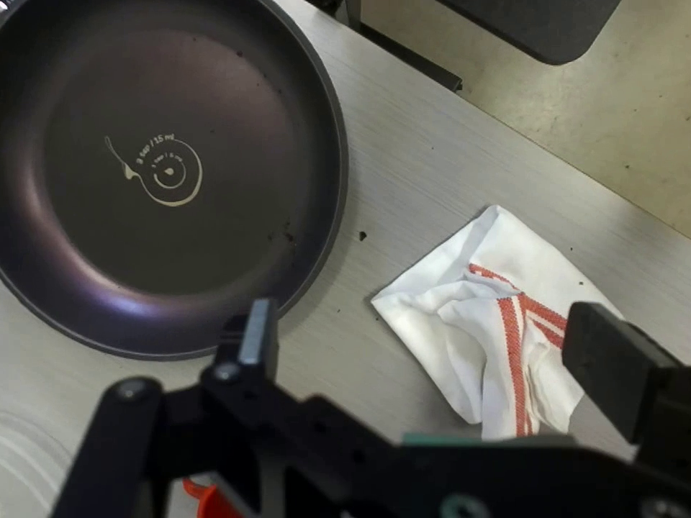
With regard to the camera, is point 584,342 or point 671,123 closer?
point 584,342

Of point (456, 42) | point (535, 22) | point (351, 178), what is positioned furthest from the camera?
point (456, 42)

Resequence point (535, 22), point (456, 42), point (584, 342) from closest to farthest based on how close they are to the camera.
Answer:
1. point (584, 342)
2. point (535, 22)
3. point (456, 42)

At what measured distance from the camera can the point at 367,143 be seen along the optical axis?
0.446 meters

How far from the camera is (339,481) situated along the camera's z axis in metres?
0.081

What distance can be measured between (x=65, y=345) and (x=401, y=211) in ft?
1.124

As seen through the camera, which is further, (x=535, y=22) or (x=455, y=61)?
(x=455, y=61)

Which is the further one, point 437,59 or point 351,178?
point 437,59

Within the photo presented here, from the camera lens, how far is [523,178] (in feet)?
1.462

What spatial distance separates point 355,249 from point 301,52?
16.8cm

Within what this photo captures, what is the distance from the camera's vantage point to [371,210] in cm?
45.7

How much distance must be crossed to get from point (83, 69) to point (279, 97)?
0.169 metres

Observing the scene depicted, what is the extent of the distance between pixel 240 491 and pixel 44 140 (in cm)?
44.6

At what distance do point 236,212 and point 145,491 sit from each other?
0.394 metres

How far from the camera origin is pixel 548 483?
0.294 ft

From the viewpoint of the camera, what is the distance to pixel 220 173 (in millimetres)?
456

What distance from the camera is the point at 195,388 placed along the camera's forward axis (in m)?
0.114

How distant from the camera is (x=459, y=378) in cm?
45.2

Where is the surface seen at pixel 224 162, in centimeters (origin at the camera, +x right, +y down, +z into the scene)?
(-10.5, -8.3, 45.4)

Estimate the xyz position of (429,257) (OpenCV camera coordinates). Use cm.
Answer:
(7.2, -0.1, 46.0)

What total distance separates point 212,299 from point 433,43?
3.593ft

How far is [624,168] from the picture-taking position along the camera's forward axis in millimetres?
1368

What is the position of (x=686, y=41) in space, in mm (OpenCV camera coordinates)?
(817, -524, 1314)
